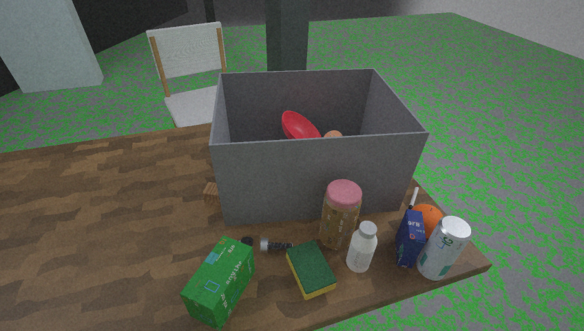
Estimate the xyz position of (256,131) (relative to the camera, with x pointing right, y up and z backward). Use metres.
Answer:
(-0.102, 0.098, -0.840)

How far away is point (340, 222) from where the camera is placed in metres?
0.535

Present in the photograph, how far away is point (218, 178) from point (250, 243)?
0.157 meters

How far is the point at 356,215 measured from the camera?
0.537 metres

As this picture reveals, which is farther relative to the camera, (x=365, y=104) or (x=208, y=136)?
(x=208, y=136)

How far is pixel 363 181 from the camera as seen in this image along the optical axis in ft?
1.977

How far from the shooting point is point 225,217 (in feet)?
2.035

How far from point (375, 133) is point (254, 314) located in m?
0.523

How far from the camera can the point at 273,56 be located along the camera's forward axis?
257.9cm

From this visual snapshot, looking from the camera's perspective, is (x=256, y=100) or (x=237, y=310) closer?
(x=237, y=310)

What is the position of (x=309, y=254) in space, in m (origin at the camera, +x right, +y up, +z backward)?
(0.034, -0.170, -0.557)

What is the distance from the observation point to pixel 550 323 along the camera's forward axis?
1291 millimetres

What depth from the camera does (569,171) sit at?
2080 millimetres

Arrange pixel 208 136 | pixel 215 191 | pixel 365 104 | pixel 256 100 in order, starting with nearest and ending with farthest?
pixel 215 191, pixel 256 100, pixel 365 104, pixel 208 136

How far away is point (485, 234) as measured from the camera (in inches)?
64.77

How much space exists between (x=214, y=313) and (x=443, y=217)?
402 mm

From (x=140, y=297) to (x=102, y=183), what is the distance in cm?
35.0

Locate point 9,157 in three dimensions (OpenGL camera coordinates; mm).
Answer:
(-772, 22, -798)

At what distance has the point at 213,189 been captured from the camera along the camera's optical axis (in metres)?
0.668

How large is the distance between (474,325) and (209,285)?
1345 mm

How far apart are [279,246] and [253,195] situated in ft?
0.374

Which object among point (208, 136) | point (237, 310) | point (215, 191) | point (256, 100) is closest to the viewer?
point (237, 310)

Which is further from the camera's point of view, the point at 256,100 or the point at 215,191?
the point at 256,100
